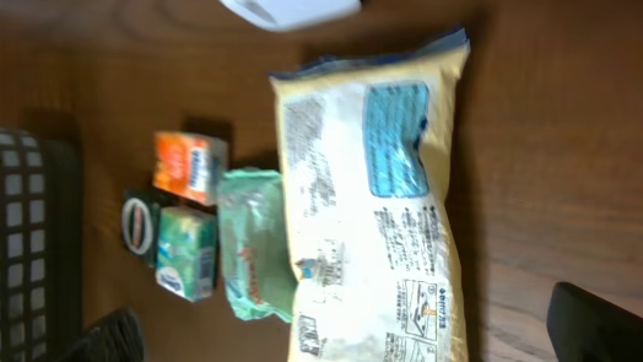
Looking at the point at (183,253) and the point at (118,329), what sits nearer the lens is the point at (118,329).
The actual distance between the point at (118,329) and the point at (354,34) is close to 23.4 cm.
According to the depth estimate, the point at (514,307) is 21.7 cm from the camera.
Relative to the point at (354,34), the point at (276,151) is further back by 4.7 cm.
